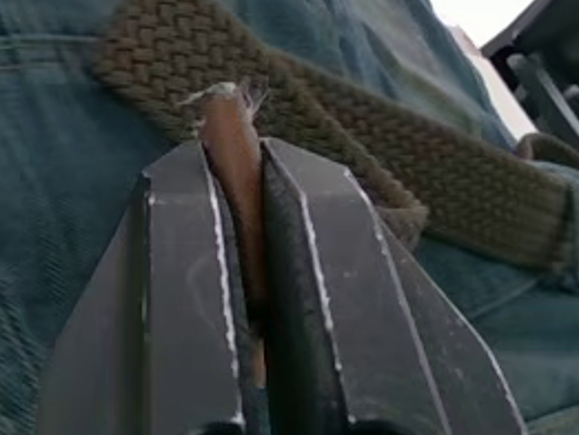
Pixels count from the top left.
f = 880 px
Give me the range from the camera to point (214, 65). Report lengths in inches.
about 8.7 inches
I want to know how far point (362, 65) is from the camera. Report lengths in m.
about 0.399 metres
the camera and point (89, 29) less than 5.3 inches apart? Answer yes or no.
no
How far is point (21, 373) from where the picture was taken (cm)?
about 13.9 centimetres
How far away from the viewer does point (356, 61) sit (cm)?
about 39.4 centimetres
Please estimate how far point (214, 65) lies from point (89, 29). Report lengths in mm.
about 34 millimetres
